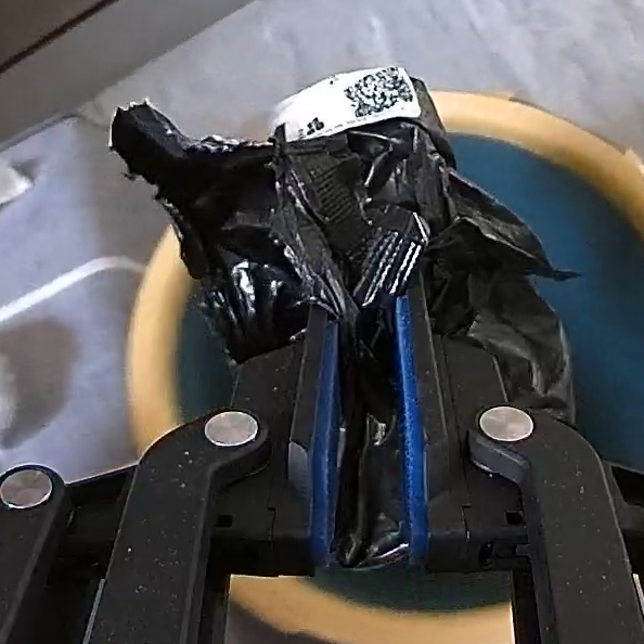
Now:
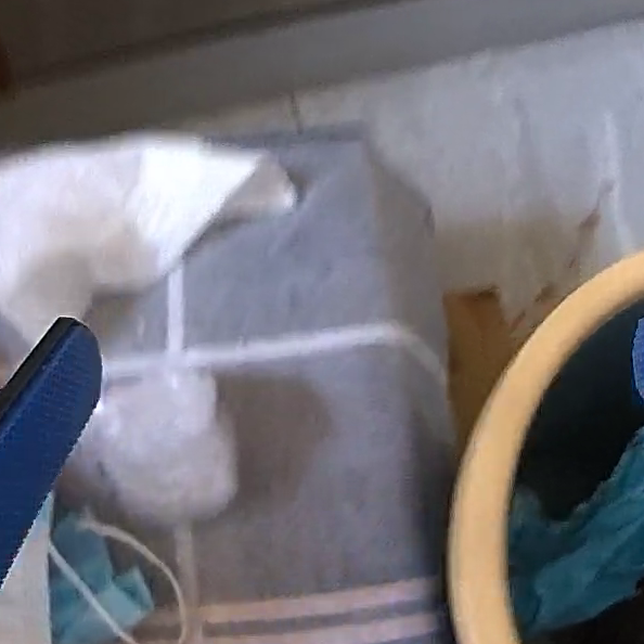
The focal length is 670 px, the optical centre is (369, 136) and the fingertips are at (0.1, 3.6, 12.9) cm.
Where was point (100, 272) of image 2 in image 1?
out of view
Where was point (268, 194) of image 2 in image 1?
[8, 184]
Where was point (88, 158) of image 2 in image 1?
out of view
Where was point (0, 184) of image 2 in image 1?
out of view
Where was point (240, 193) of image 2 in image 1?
out of view
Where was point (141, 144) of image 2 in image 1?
out of view
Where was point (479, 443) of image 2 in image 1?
[129, 355]
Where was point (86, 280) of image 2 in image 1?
out of view
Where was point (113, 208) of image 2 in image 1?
out of view
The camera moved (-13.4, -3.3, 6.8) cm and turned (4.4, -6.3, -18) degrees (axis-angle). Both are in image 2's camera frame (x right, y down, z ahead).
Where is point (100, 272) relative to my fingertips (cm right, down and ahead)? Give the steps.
Same point in image 1: out of view, so can't triangulate
Depth by eye ≈ 28.4 cm
Right of the camera ≈ -12.3 cm
Down from the camera ≈ 6.2 cm
From the fingertips = (right, down, depth) − fingertips = (-12.3, 6.2, 28.4) − (0.1, 3.6, 12.9) = (-12.4, 2.6, 15.5) cm
Is that point where the fingertips would close? no
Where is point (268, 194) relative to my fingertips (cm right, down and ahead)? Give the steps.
Same point in image 1: (8, 184)
Lens distortion: too large to triangulate
Depth by eye ≈ 31.8 cm
Right of the camera = (x − centre x) × depth ÷ focal length = (268 − 369) × 31.8 ÷ 670 = -4.8 cm
Down from the camera = (y − centre y) × depth ÷ focal length = (194 − 136) × 31.8 ÷ 670 = 2.8 cm
From the fingertips = (right, down, depth) − fingertips = (-4.8, 2.8, 31.8) − (0.1, 3.6, 12.9) = (-4.9, -0.8, 18.9) cm
Is that point where the fingertips would close? no
